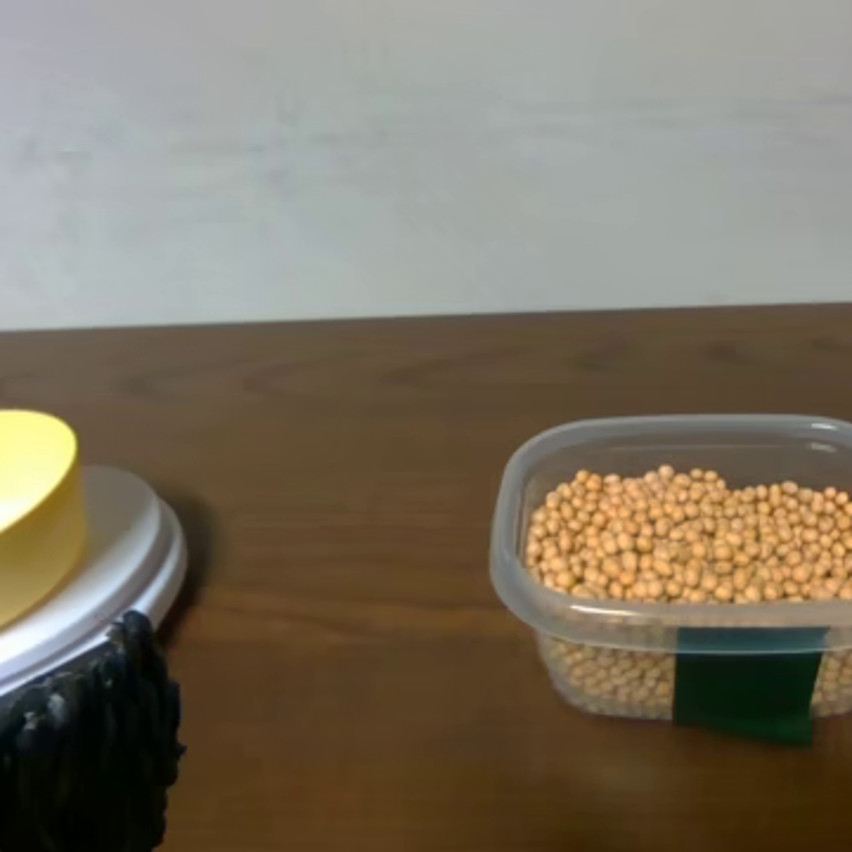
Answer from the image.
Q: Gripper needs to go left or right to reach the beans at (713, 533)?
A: right
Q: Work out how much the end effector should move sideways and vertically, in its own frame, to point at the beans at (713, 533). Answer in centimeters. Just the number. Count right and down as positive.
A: (6.5, 8.8)
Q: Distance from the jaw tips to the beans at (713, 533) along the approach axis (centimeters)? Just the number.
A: 17.6
